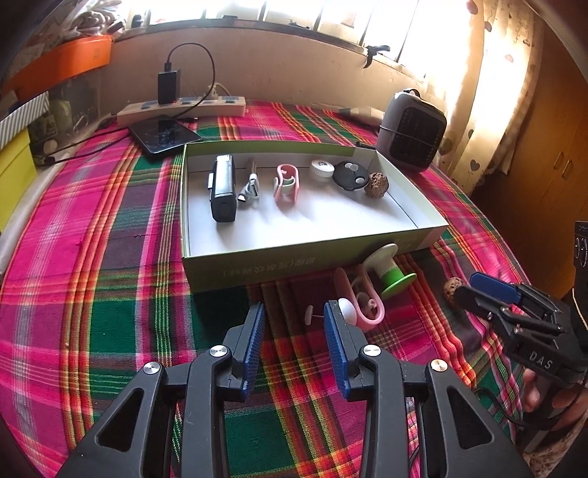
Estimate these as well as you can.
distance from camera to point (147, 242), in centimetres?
14.9 centimetres.
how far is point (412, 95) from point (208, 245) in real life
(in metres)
0.367 metres.
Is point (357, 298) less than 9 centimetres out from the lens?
No.
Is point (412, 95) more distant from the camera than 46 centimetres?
No.
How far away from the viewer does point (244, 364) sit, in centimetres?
7.2 centimetres.
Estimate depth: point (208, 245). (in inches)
6.2 inches.
